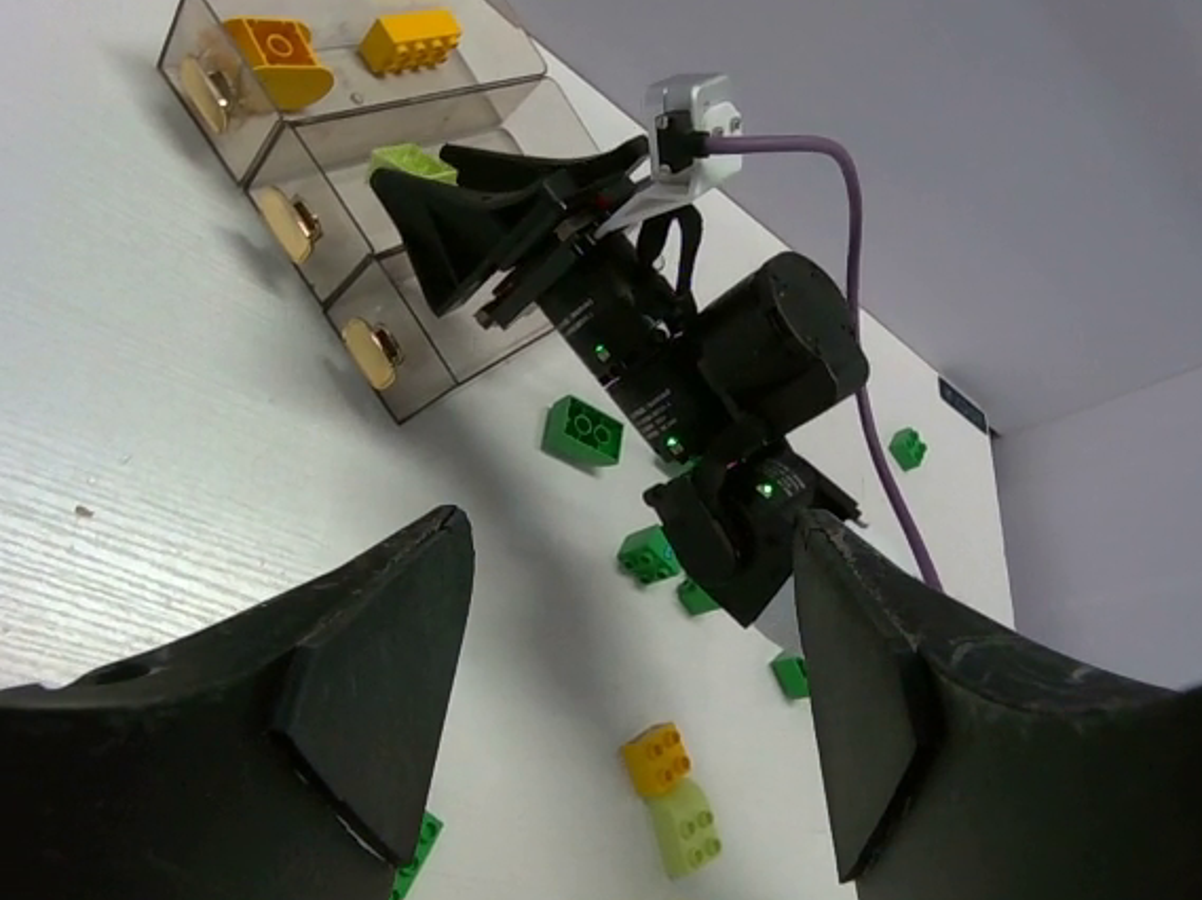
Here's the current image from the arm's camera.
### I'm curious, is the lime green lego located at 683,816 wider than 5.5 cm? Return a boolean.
false

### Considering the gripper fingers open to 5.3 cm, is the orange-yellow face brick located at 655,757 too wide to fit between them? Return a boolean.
false

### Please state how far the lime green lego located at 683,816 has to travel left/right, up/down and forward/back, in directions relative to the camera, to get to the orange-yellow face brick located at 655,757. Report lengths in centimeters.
left 1.6 cm; up 3.6 cm; forward 0.0 cm

